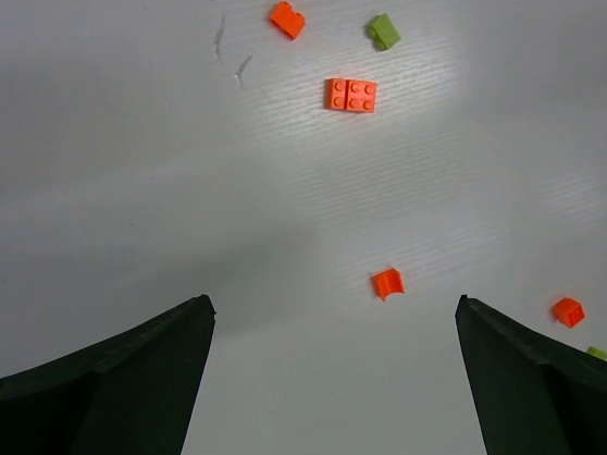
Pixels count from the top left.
Prompt: If you removed whichever of the orange brick near column 569, row 312 or the orange lego near column 387, row 283 is further left in the image, which would remain?
Response: the orange brick

Prompt: Suppose the orange brick near column 569, row 312 gets towed away from the orange lego near column 387, row 283. Which side of the orange brick near column 569, row 312 is at the front, left or right?
Response: right

